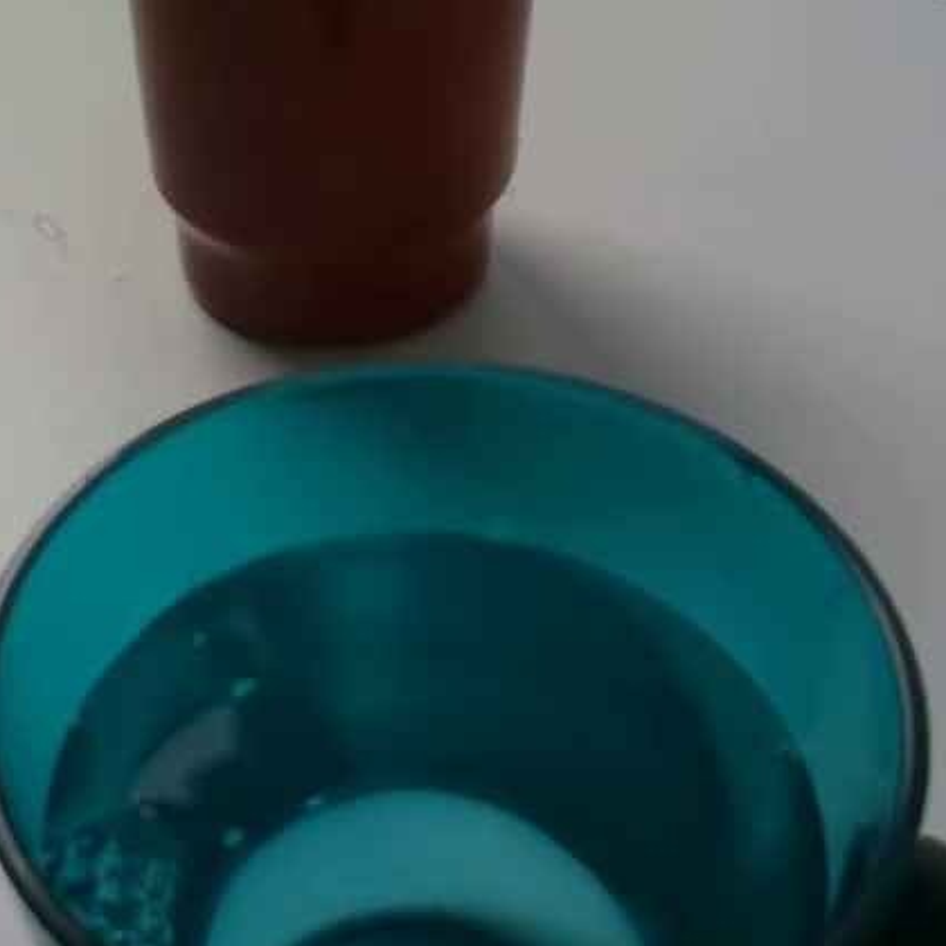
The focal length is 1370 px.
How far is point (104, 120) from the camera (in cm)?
35.7
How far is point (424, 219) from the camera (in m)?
0.268
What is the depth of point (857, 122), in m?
0.345
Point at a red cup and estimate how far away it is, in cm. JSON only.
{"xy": [336, 129], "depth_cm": 24.7}
